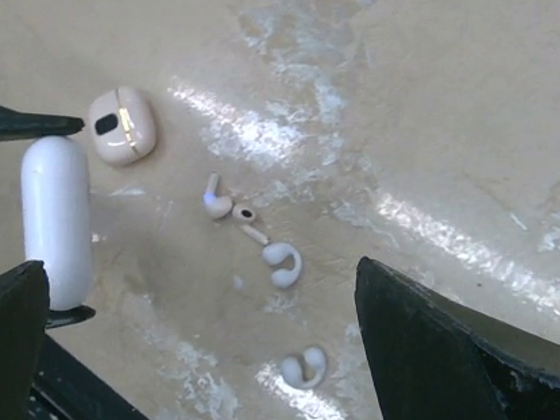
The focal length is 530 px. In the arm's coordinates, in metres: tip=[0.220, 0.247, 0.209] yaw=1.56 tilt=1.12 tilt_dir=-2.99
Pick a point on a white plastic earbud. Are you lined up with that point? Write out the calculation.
White plastic earbud: pixel (219, 205)
Going straight down, the gripper lands at: (303, 300)
Offset right in the image: about -0.050 m
Offset up in the image: about 0.059 m
Image right, in the arm's axes = (cos(yaw), sin(yaw)) = (cos(1.56), sin(1.56)) = (0.011, 1.000)
Image up, in the arm's axes = (-sin(yaw), cos(yaw)) = (-1.000, 0.011)
Move = offset right * image right + offset up * image up = -0.050 * (0.011, 1.000) + 0.059 * (-1.000, 0.011) = (-0.060, -0.049) m
Goal = tip + move = (0.220, 0.247) + (-0.060, -0.049) = (0.160, 0.198) m
Length of the move = sqrt((-0.060)^2 + (-0.049)^2) = 0.077 m
Lined up (within 0.02 m)? 0.077 >= 0.02, so no
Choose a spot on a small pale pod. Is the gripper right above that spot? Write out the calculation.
Small pale pod: pixel (304, 373)
Going straight down, the gripper lands at: (303, 300)
Offset right in the image: about -0.002 m
Offset up in the image: about -0.044 m
Image right, in the arm's axes = (cos(yaw), sin(yaw)) = (cos(1.56), sin(1.56)) = (0.011, 1.000)
Image up, in the arm's axes = (-sin(yaw), cos(yaw)) = (-1.000, 0.011)
Move = offset right * image right + offset up * image up = -0.002 * (0.011, 1.000) + (-0.044) * (-1.000, 0.011) = (0.044, -0.002) m
Goal = tip + move = (0.220, 0.247) + (0.044, -0.002) = (0.264, 0.245) m
Length of the move = sqrt(0.044^2 + (-0.002)^2) = 0.044 m
Lined up (within 0.02 m)? 0.044 >= 0.02, so no
